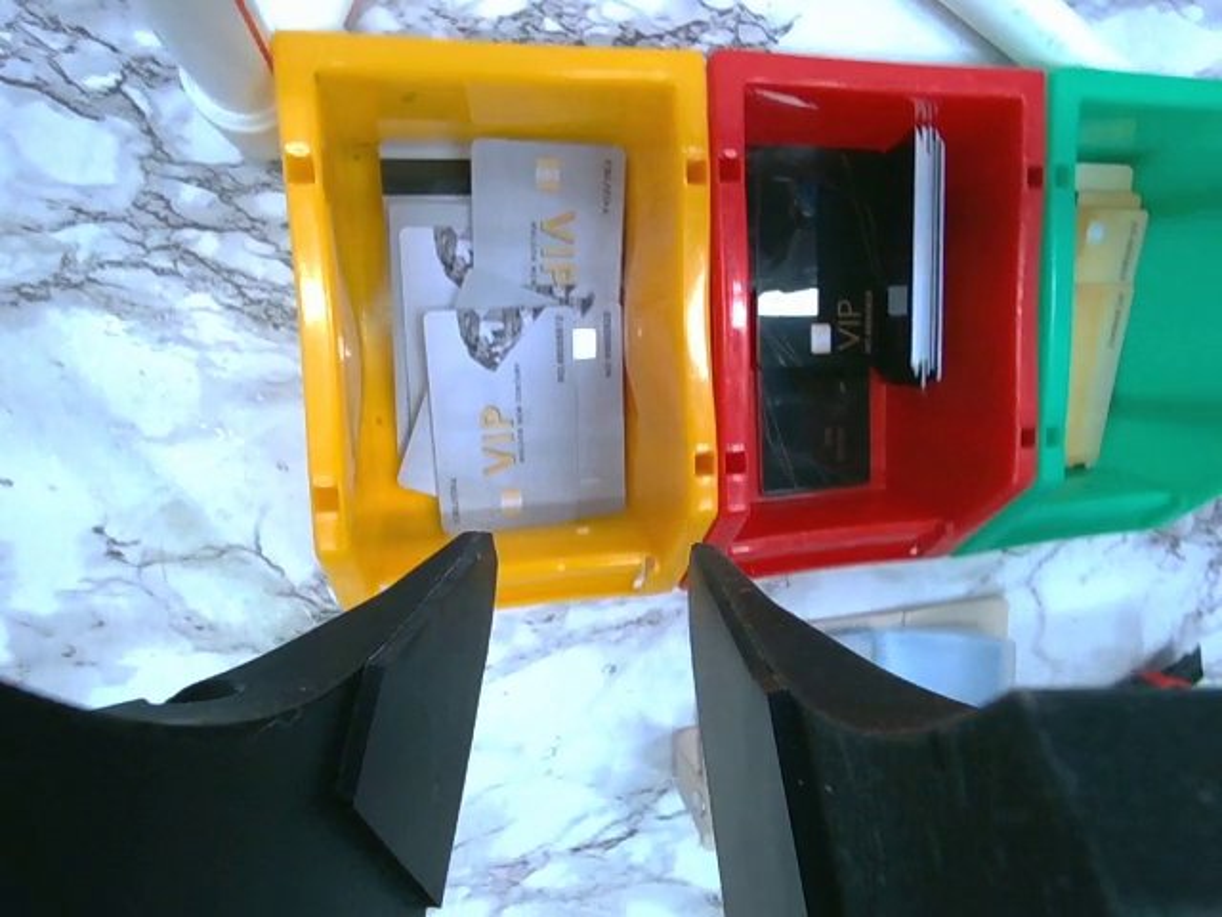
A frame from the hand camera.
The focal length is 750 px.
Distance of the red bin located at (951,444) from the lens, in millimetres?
293 millimetres
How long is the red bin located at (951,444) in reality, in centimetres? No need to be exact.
18 centimetres
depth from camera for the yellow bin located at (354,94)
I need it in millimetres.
207 millimetres
